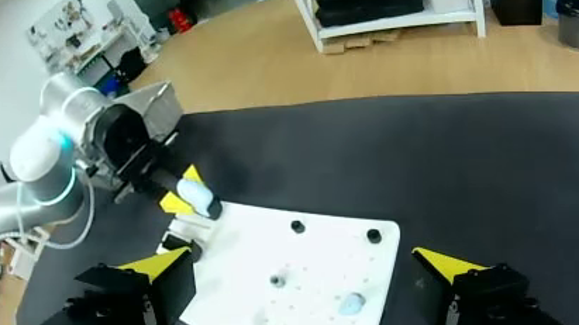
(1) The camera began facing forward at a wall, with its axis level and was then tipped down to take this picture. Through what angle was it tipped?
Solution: about 43°
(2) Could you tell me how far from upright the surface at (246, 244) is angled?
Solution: about 90°
